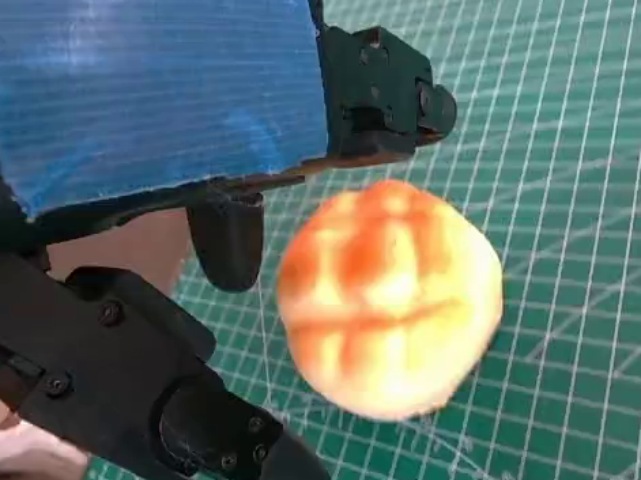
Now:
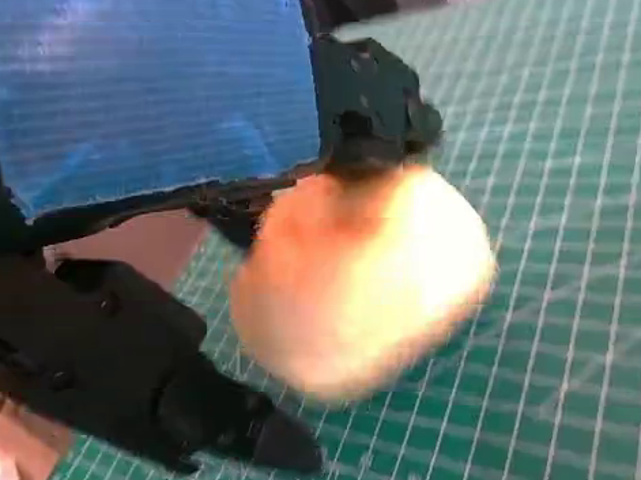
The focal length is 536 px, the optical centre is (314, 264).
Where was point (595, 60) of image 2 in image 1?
[578, 18]
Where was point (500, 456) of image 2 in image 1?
[496, 397]
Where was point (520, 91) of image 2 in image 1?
[508, 51]
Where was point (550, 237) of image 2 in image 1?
[536, 201]
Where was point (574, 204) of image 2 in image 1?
[558, 170]
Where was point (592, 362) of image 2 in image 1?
[572, 316]
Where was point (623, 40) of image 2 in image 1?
out of view
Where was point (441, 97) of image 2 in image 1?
[432, 55]
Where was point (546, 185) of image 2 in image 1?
[533, 150]
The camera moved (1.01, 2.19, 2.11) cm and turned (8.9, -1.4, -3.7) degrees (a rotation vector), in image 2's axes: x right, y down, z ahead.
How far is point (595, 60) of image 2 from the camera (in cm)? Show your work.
Same point in image 1: (578, 18)
Lens distortion: small
With the camera's turn undone = (578, 18) rotated by (-8.9, 1.4, 3.7) degrees = (592, 127)
Parallax in y = 127 - 60 = 67 px
Pixels from centre = 127 - 264 = -137 px
Depth = (focal length * move down - pixels from centre * move ahead) / parallax = (536 * 2.19 - (-137) * 2.11) / 67 = (1173.84 - (-289.07)) / 67 = 1462.91 / 67 = 21.8 cm
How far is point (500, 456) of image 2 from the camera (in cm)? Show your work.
Same point in image 1: (496, 397)
Lens distortion: small
With the camera's turn undone = (496, 397) rotated by (-8.9, 1.4, 3.7) degrees = (509, 504)
Parallax in y = 504 - 456 = 48 px
Pixels from centre = 504 - 264 = 240 px
Depth = (focal length * move down - pixels from centre * move ahead) / parallax = (536 * 2.19 - 240 * 2.11) / 48 = (1173.84 - 506.4) / 48 = 667.44 / 48 = 13.9 cm
